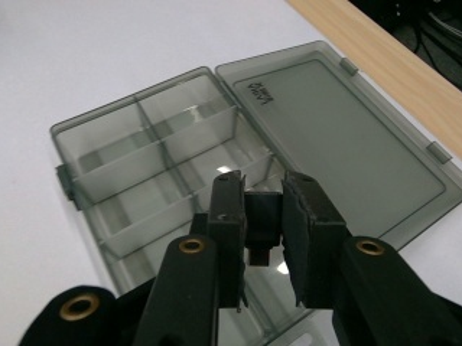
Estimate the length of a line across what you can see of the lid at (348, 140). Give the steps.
Actual size ~ 20.8 cm
Opposite edges: (264, 54), (430, 224)
Apparent size = sqrt((430 - 264)**2 + (224 - 54)**2) = 238 px
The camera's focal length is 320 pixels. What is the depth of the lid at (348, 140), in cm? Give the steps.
Depth = focal length * actual size / apparent size = 320 * 20.8 / 238 = 28.0 cm
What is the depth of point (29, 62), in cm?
31.0
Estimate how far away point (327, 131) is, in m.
0.277
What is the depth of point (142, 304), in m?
0.064
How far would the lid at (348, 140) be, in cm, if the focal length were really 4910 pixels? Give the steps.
Depth = focal length * actual size / apparent size = 4910 * 20.8 / 238 = 429.1 cm
